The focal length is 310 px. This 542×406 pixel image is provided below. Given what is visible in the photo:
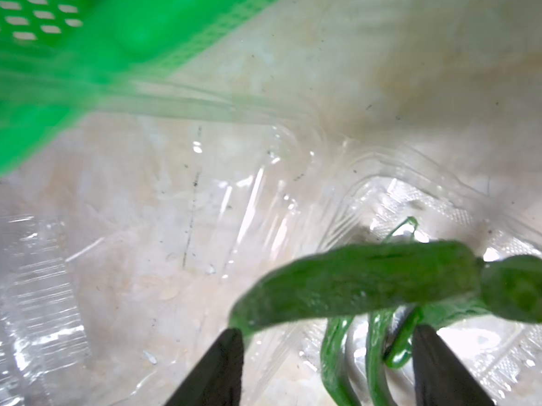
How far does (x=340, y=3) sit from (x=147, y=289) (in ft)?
0.775

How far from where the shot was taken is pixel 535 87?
0.106 metres

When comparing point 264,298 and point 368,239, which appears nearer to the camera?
point 264,298

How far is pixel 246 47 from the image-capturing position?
165mm

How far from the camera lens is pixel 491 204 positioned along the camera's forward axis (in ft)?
0.414

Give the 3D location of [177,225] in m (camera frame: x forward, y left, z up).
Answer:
(0.232, 0.062, -0.013)

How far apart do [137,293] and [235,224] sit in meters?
0.123

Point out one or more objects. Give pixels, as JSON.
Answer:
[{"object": "single pepper", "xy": [358, 285]}]

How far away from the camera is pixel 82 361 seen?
0.352 metres

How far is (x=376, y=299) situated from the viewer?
0.096m

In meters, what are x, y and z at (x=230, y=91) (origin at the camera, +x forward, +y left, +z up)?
(0.178, 0.021, 0.060)

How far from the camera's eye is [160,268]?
0.833 feet

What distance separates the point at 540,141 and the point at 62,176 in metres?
0.324

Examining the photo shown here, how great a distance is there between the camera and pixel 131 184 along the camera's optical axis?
24.3cm

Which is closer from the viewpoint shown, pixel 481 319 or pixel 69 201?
pixel 481 319

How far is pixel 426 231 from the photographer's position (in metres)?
0.145

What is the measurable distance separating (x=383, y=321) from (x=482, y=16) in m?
0.142
